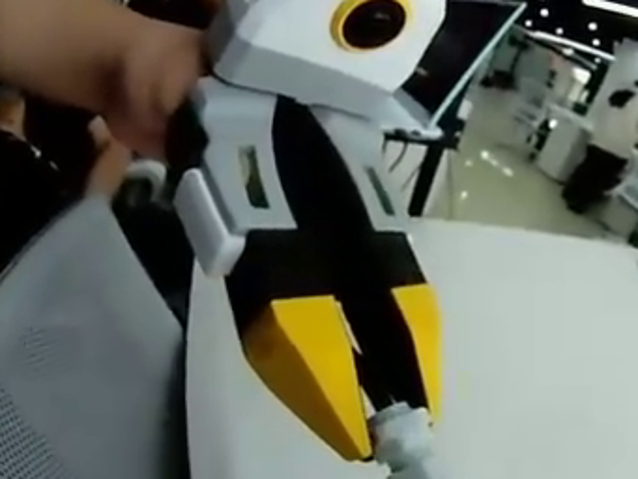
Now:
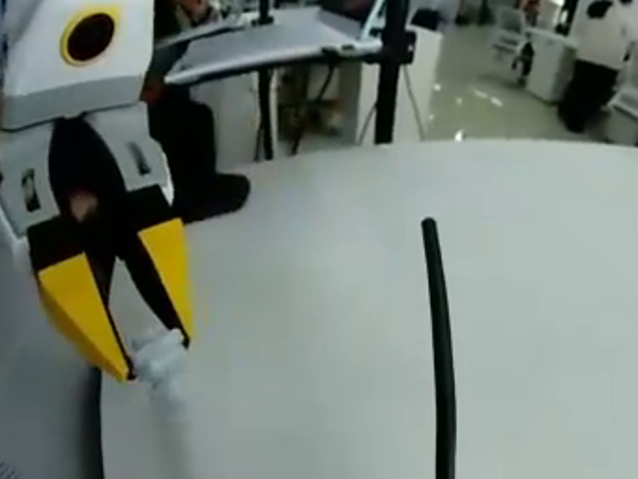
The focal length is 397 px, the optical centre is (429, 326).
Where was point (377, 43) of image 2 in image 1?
[439, 133]
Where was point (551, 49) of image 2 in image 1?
[567, 129]
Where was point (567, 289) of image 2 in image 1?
[557, 364]
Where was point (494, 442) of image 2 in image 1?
[497, 465]
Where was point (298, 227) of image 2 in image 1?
hidden
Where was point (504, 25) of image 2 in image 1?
[527, 98]
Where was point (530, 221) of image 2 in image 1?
[534, 306]
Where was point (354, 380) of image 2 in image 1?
hidden
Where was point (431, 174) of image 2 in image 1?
[461, 253]
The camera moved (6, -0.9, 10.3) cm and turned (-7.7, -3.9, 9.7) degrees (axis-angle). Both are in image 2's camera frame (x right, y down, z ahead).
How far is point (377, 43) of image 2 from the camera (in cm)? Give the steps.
Same point in image 1: (439, 133)
Lens distortion: too large to triangulate
Estimated depth ≈ 39.4 cm
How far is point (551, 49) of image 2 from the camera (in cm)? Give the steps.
Same point in image 1: (567, 129)
Lens distortion: too large to triangulate
Estimated depth ≈ 303.2 cm
